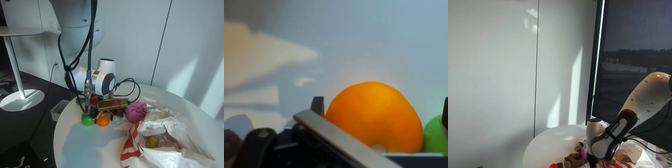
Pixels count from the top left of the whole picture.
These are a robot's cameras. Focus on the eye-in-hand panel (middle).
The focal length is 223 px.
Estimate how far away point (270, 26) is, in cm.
18.5
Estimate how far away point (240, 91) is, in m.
0.199
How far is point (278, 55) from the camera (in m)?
0.191
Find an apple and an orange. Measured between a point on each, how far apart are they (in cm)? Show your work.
Apple: at (438, 137), depth ≈ 17.3 cm
Orange: at (374, 114), depth ≈ 16.7 cm
Difference across the image ≈ 5.4 cm
Depth difference = 17.3 - 16.7 = 0.6 cm
Total distance = √(difference across the image² + depth difference²) = √(5.4² + 0.6²) = 5.4 cm
